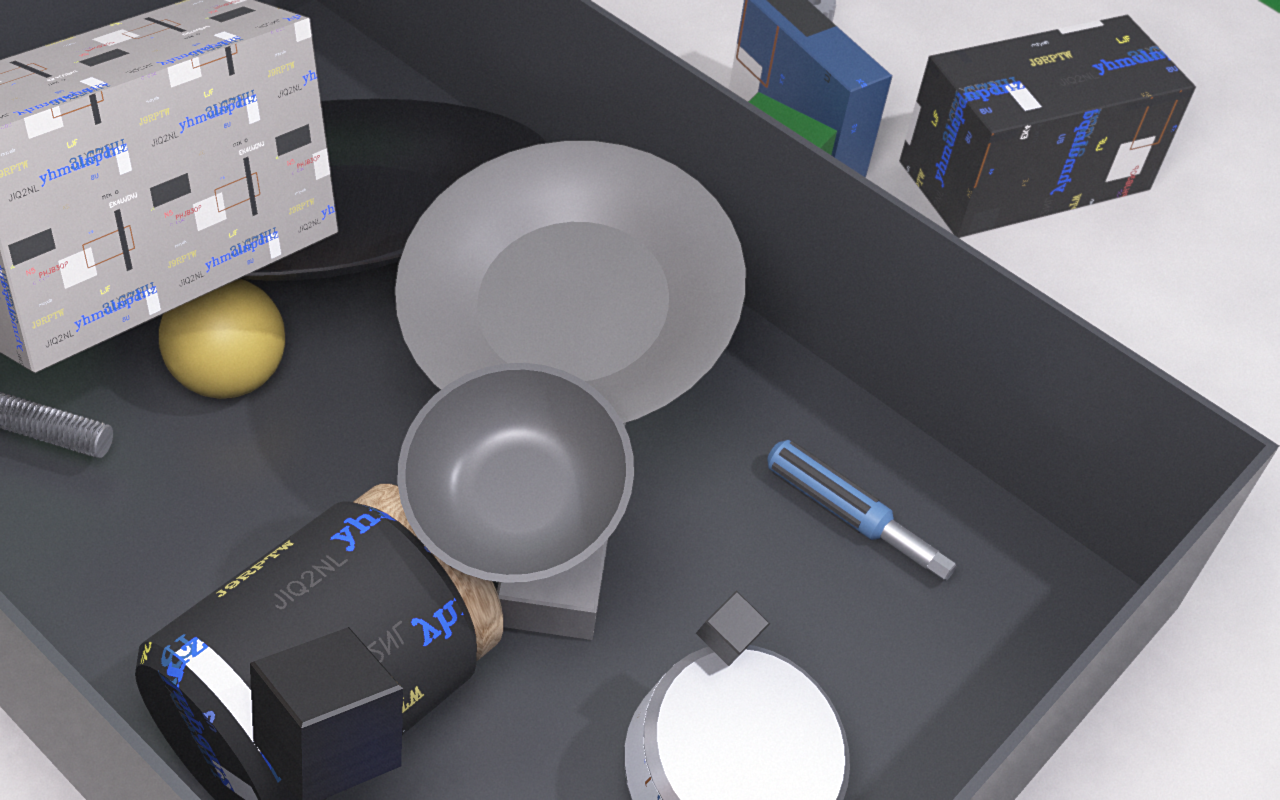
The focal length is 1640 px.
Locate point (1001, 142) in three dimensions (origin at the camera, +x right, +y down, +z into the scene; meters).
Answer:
(0.187, -0.133, 0.845)

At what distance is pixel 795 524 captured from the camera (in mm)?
755

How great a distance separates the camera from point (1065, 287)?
877mm

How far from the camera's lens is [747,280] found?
0.830 m

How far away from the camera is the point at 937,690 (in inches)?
27.73

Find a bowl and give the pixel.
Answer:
[515,472]

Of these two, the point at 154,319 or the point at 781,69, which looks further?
the point at 781,69

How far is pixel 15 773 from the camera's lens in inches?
25.37

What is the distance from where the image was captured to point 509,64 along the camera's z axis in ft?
2.863

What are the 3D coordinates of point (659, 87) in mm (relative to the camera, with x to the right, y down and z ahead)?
(10, -152, 797)

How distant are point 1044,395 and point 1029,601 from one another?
9.4 centimetres

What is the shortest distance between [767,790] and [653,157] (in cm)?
28.0

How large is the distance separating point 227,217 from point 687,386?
203 mm

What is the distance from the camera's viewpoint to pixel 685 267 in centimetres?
71.1

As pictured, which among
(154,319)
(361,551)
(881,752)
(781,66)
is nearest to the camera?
(361,551)

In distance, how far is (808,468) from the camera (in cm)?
75.4

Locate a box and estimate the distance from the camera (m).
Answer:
(812, 73), 0.873 m

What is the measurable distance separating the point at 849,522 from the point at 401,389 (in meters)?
0.222

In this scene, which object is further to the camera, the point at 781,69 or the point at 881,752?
the point at 781,69
